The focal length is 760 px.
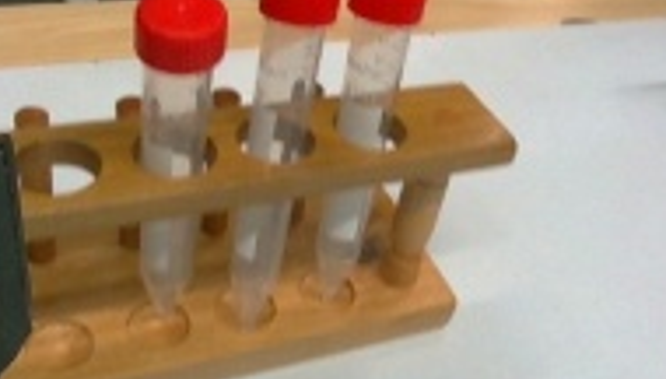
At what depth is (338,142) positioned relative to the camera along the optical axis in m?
0.221

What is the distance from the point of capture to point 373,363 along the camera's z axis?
269mm

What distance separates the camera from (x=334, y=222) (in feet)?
0.800

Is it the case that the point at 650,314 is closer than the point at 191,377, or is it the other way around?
the point at 191,377

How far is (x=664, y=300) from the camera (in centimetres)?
31.9

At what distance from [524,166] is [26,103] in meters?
0.237

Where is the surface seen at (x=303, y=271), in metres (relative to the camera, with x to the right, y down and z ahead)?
(-0.011, 0.029, 0.277)

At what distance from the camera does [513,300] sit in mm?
304

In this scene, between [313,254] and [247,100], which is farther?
[247,100]

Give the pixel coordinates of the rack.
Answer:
(110, 226)

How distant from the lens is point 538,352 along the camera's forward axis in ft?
0.937

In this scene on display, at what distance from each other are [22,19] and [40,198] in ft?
0.950

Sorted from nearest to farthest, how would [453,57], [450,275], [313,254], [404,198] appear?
[404,198]
[313,254]
[450,275]
[453,57]

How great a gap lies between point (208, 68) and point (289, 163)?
0.045 metres

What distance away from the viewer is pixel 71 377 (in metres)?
0.231

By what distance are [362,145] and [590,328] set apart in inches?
5.35

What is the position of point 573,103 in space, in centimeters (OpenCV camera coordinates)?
(13.5, -4.9, 42.8)

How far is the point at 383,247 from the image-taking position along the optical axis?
29.3 cm
